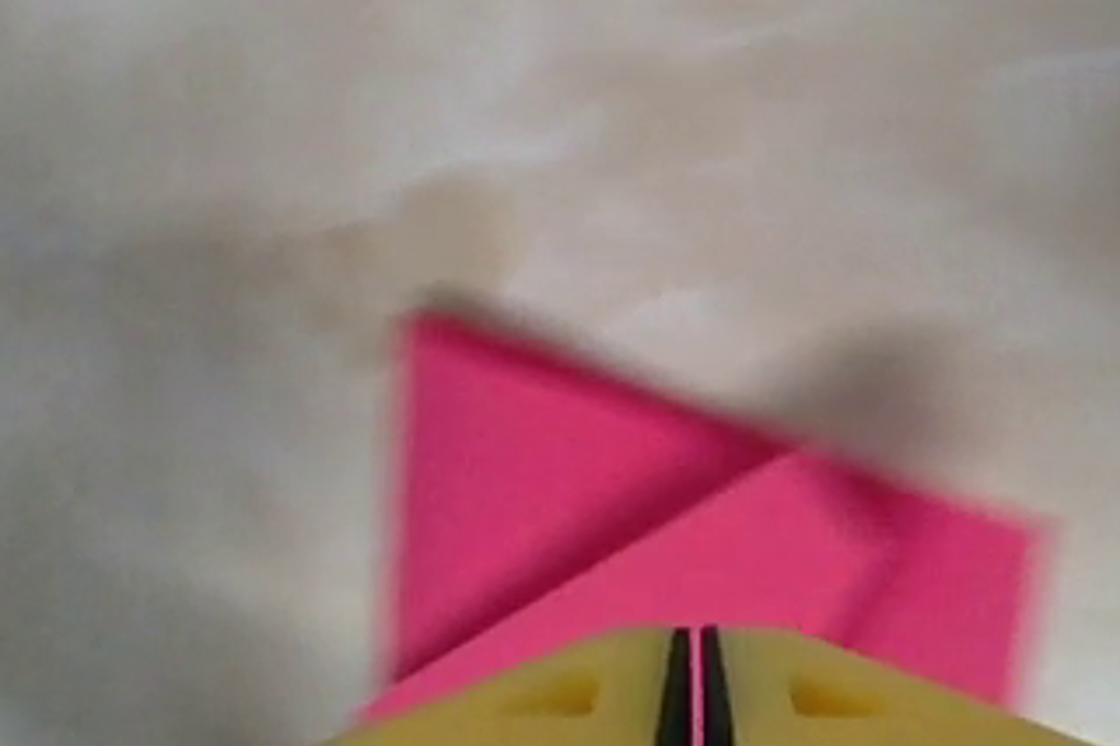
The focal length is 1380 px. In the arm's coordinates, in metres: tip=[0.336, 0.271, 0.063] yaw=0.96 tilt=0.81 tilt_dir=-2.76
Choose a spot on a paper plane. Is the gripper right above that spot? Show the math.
Paper plane: at (586, 488)
Going straight down, the gripper lands at: (1042, 524)
Error right in the image ~ -0.058 m
Error up in the image ~ -0.005 m, ignoring height (the point only appears above the landing spot because of the viewpoint)
Image right, in the arm's axes = (cos(yaw), sin(yaw)) = (cos(0.96), sin(0.96)) = (0.574, 0.819)
Image up, in the arm's axes = (-sin(yaw), cos(yaw)) = (-0.819, 0.574)
Move = error right * image right + error up * image up = -0.058 * (0.574, 0.819) + (-0.005) * (-0.819, 0.574) = (-0.029, -0.050) m
New position = tip + move = (0.336, 0.271) + (-0.029, -0.050) = (0.307, 0.221) m
Distance to move = sqrt((-0.029)**2 + (-0.050)**2) = 0.058 m
Lined up (within 0.02 m)? 0.058 >= 0.02, so no
